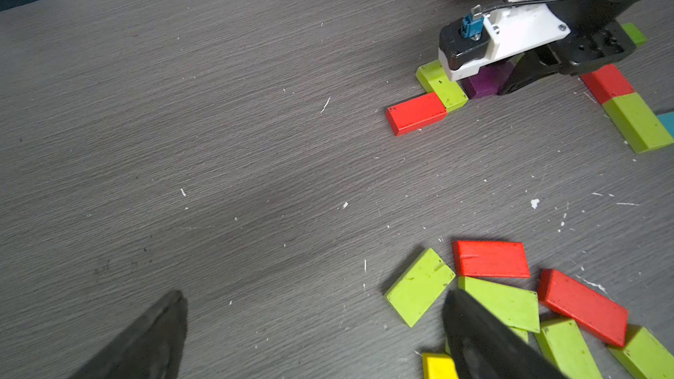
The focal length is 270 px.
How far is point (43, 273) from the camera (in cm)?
27.5
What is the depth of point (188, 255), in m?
0.27
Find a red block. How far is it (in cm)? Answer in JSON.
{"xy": [574, 300], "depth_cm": 23.0}
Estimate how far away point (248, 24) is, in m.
0.40
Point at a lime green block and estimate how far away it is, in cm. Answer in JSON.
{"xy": [427, 278], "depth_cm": 24.1}
